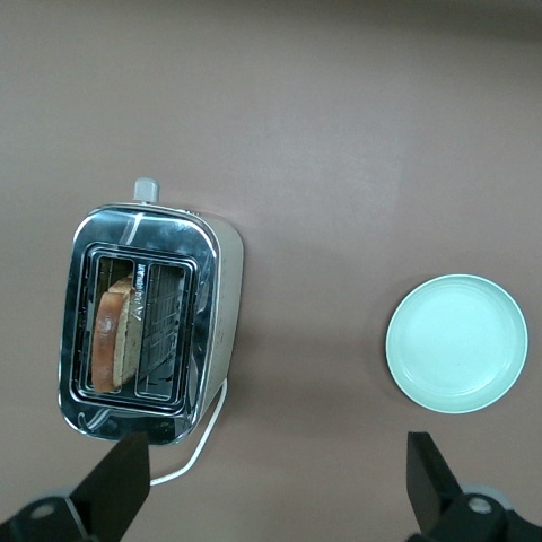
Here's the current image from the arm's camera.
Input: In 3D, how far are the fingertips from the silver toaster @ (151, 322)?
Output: My estimate: 33.6 cm.
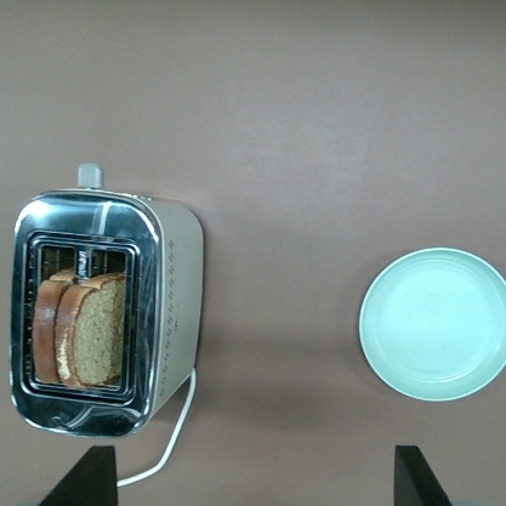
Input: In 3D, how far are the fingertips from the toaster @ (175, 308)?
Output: My estimate: 36.8 cm.
